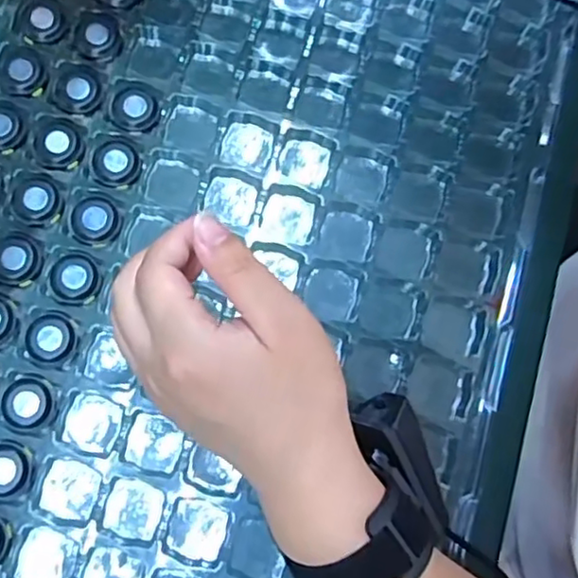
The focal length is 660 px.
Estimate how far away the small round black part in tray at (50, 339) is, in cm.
37.1
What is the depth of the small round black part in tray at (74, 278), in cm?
38.1
